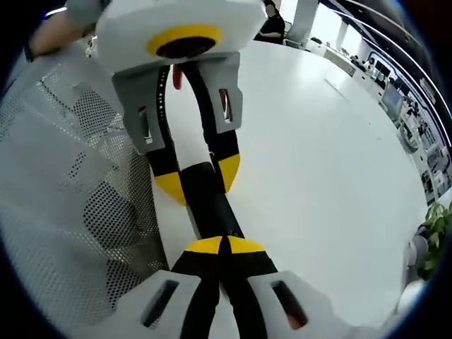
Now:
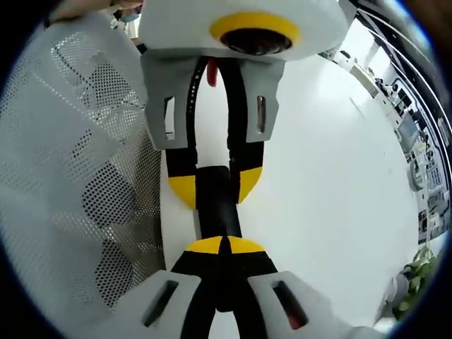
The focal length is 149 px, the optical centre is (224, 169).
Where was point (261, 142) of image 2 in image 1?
[232, 130]
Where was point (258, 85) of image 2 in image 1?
[218, 79]
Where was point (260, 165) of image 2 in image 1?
[237, 152]
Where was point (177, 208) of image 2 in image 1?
[169, 205]
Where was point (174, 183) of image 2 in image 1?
[161, 182]
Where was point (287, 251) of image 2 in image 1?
[285, 232]
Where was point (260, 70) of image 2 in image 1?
[217, 65]
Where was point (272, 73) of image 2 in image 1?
[229, 65]
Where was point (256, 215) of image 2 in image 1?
[246, 202]
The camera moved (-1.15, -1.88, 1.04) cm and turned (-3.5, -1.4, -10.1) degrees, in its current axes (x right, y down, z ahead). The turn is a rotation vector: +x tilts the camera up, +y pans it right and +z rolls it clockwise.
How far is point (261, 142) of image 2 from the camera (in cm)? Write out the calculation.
Same point in image 1: (232, 130)
Lens distortion: small
With the camera's turn undone = (232, 130) rotated by (3.5, 1.4, 10.1) degrees = (243, 122)
Shift in y = 122 - 142 = -20 px
Pixels from centre = 122 - 169 = -47 px
Depth = (focal length × move down - pixels from centre × move ahead) / shift = (149 × (-1.88) - (-47) × 1.04) / (-20) = (-280.12 - (-48.88)) / (-20) = -231.24 / (-20) = 11.6 cm
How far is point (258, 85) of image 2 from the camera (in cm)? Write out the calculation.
Same point in image 1: (218, 79)
Lens distortion: too large to triangulate
Depth ≈ 8.0 cm
